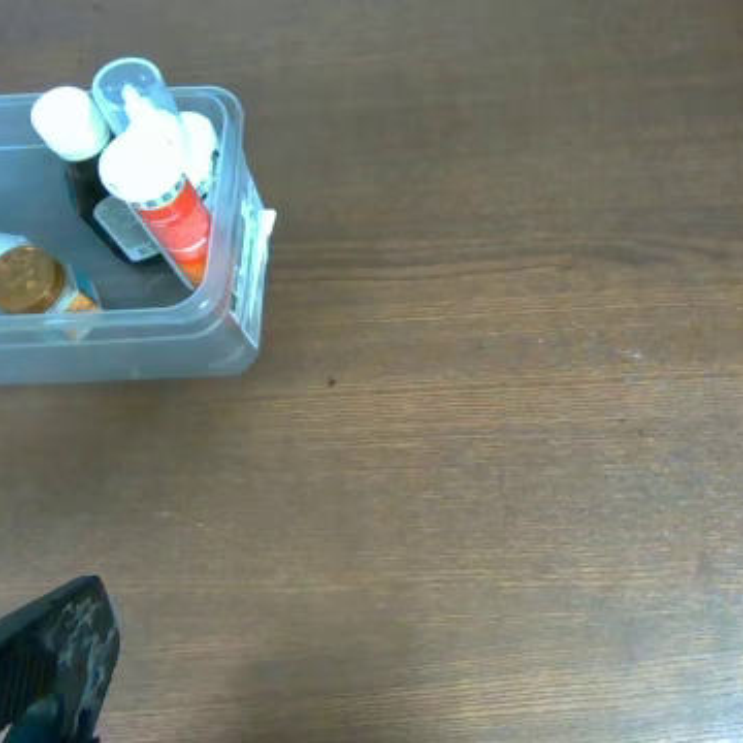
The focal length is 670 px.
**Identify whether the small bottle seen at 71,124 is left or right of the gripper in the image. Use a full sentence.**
Relative to the end effector, the small bottle seen at 71,124 falls on the left.

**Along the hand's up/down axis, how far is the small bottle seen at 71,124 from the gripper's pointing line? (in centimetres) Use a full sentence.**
In the gripper's frame, the small bottle seen at 71,124 sits relative to its pointing line, up or down, at 4.5cm up.

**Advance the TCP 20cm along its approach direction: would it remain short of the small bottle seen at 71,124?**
yes

